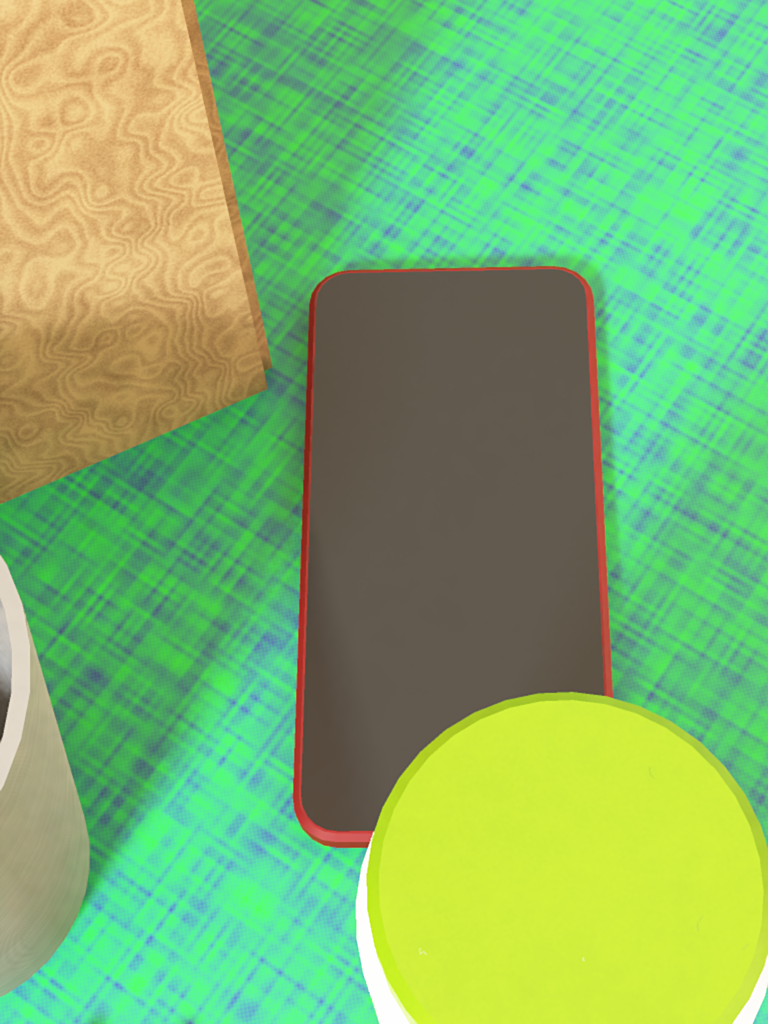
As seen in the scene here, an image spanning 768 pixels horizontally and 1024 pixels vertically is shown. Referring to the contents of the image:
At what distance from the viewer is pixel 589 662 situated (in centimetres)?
39.5

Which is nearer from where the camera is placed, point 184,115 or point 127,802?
point 184,115

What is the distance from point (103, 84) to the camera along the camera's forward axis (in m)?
0.322

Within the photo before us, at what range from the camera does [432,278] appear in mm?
440

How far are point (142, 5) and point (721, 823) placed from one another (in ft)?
0.561

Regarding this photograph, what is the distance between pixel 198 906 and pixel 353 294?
0.507ft

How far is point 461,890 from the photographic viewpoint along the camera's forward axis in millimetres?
257

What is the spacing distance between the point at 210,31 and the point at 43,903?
255 mm

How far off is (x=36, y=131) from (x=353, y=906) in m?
0.176

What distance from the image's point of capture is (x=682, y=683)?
1.312 feet

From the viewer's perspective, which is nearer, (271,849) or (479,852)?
(479,852)

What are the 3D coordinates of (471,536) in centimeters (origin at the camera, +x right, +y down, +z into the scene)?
(2.0, 0.6, 40.9)

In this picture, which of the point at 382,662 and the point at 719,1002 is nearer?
the point at 719,1002

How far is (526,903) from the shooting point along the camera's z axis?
0.256 m

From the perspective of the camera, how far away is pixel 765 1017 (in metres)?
0.368

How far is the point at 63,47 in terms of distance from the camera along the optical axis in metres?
0.309

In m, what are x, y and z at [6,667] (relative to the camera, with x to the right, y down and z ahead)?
(-0.074, 0.031, 0.345)

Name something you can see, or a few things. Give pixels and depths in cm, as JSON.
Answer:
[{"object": "phone", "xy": [441, 520], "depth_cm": 41.2}]
